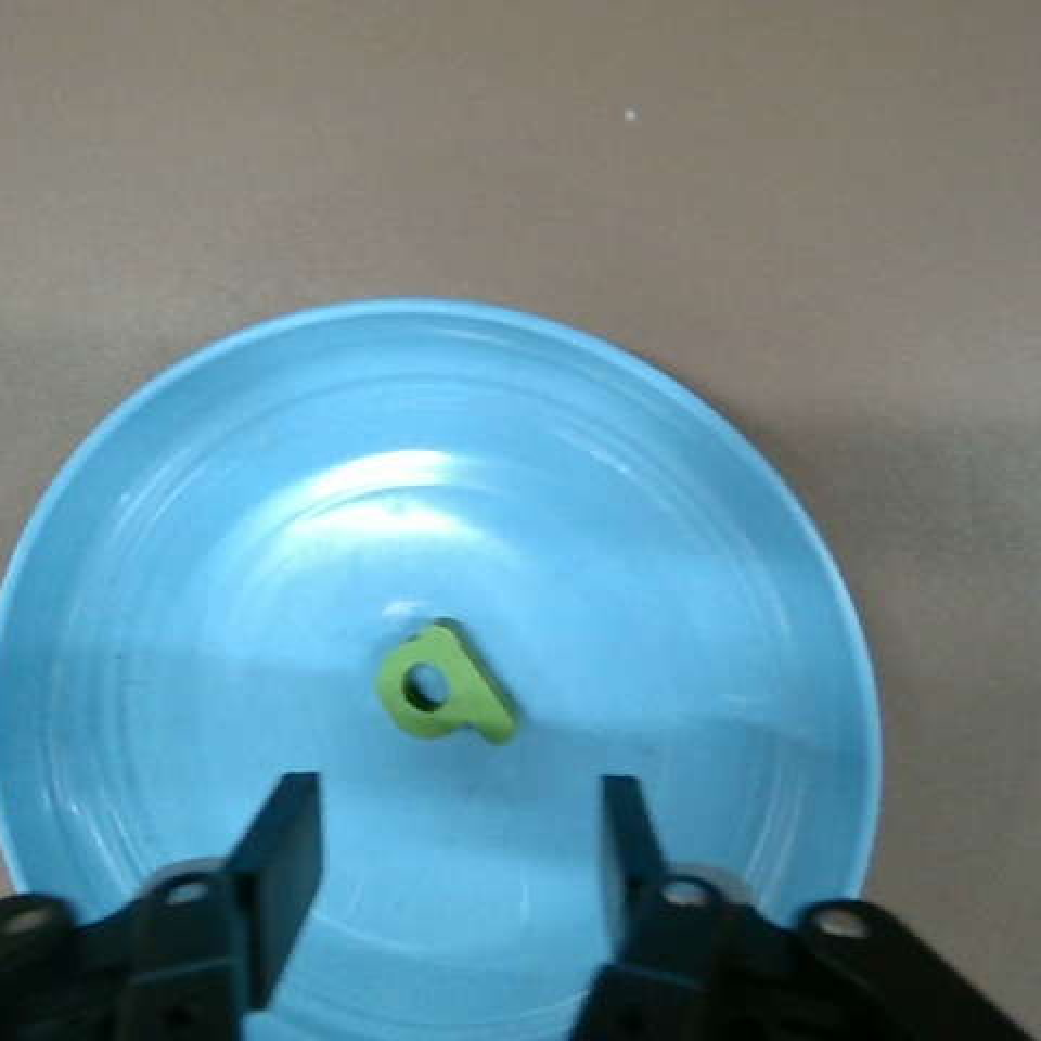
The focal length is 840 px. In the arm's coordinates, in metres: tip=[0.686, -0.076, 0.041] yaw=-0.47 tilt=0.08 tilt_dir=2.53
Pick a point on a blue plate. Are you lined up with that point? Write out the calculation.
Blue plate: at (352, 476)
Where the gripper would land: (479, 775)
Error right in the picture ~ -0.028 m
Error up in the picture ~ 0.072 m
Picture right, in the arm's axes = (cos(yaw), sin(yaw)) = (cos(-0.47), sin(-0.47)) = (0.892, -0.453)
Picture up, in the arm's axes = (-sin(yaw), cos(yaw)) = (0.453, 0.892)
Move = error right * picture right + error up * picture up = -0.028 * (0.892, -0.453) + 0.072 * (0.453, 0.892) = (0.008, 0.077) m
New position = tip + move = (0.686, -0.076) + (0.008, 0.077) = (0.694, 0.001) m
Distance to move = sqrt(0.008**2 + 0.077**2) = 0.077 m
Lined up (within 0.02 m)? 0.077 >= 0.02, so no
